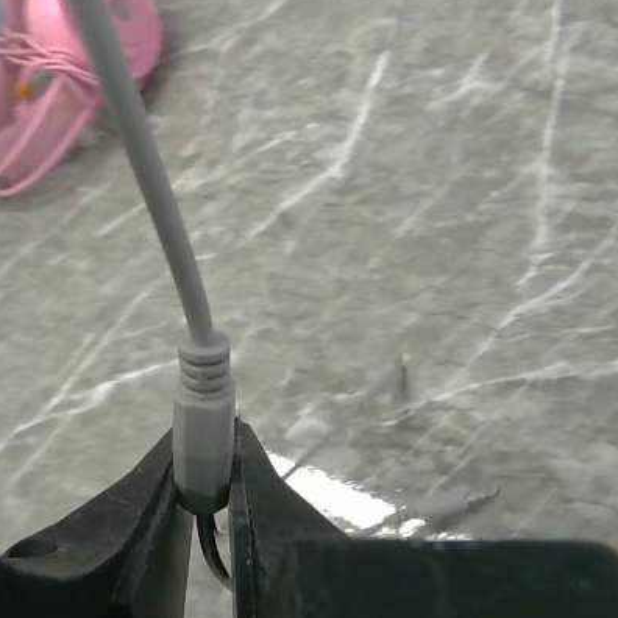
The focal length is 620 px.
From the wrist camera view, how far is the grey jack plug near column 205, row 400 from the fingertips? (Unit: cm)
4 cm.

